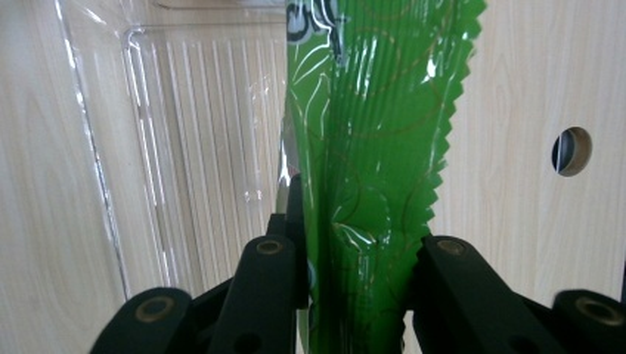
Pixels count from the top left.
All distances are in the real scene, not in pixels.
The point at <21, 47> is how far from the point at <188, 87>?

10 centimetres.

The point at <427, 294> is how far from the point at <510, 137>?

28 centimetres.

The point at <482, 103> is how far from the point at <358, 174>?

26 centimetres.

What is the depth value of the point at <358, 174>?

7 centimetres.

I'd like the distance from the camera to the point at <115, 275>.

24 centimetres.

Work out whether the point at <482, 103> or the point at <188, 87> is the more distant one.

The point at <482, 103>.

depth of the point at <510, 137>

30 centimetres.

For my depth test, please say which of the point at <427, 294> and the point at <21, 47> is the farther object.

The point at <21, 47>.

